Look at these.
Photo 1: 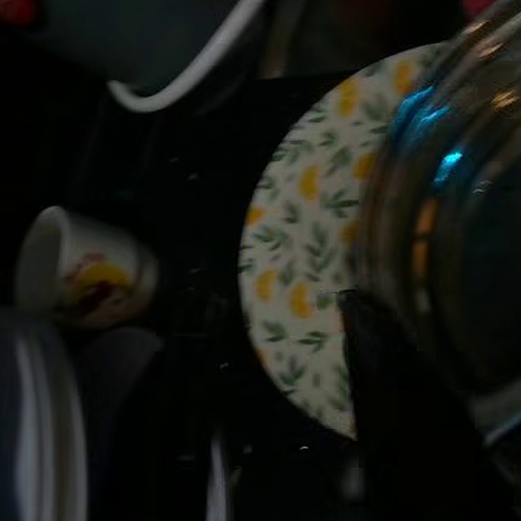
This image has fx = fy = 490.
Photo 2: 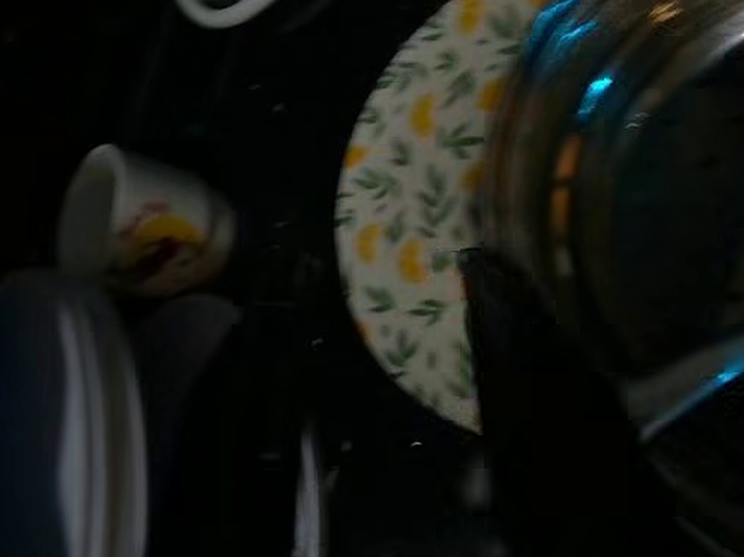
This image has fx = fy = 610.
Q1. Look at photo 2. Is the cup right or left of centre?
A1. Left

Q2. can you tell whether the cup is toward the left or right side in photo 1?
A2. Left

